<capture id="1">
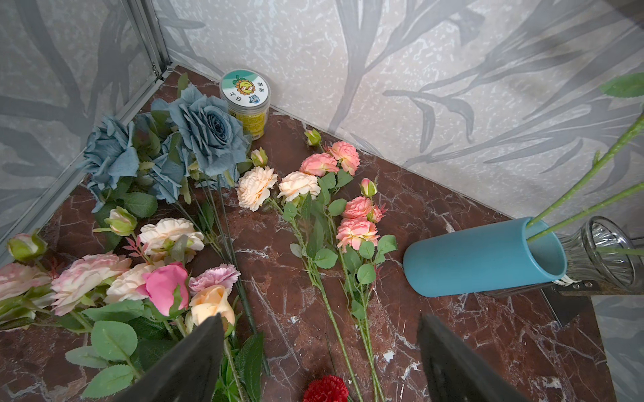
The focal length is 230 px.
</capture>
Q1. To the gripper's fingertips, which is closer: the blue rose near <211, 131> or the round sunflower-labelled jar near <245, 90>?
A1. The blue rose.

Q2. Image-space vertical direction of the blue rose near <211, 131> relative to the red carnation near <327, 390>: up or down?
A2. Up.

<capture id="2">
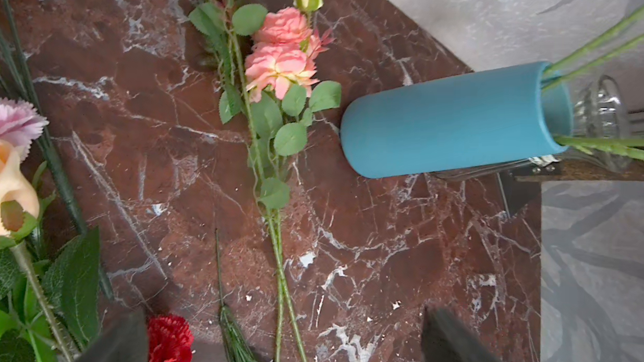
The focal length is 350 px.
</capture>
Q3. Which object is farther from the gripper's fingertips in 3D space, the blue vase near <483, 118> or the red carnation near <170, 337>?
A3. The blue vase.

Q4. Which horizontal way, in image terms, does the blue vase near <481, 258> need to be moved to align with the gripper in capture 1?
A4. Left.

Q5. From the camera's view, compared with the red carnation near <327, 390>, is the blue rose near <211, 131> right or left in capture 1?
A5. Left.

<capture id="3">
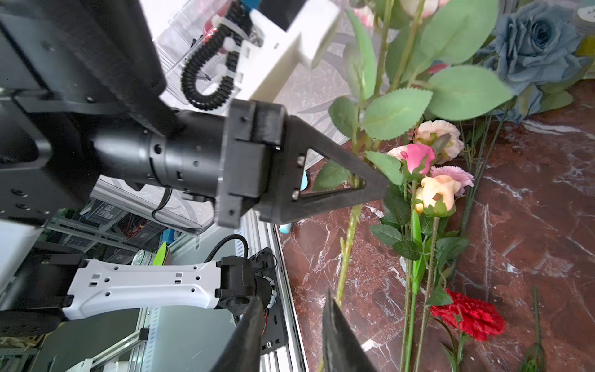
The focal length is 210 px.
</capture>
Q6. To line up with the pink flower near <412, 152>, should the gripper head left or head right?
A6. Right.

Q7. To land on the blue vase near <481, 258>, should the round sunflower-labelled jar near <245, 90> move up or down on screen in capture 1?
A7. Down.

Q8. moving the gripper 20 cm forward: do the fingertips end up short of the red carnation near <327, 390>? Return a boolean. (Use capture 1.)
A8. False

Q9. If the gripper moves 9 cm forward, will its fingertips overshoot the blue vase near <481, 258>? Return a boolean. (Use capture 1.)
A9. False

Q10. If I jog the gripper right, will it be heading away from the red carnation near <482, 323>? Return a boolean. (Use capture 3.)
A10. False

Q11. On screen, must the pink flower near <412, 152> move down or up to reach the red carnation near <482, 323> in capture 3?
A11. Down.

